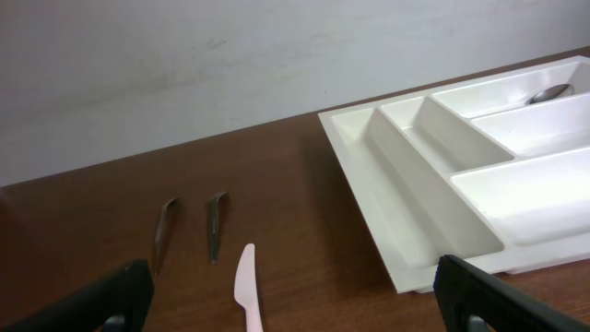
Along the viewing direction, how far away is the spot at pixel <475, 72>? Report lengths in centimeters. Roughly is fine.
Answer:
63 cm
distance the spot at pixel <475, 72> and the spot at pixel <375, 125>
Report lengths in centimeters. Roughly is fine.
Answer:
34 cm
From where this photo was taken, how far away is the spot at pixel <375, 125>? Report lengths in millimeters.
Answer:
460 mm
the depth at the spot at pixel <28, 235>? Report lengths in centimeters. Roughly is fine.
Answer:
44 cm
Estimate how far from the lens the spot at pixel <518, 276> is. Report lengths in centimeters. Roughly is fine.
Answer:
25 cm
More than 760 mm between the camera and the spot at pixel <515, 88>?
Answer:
no
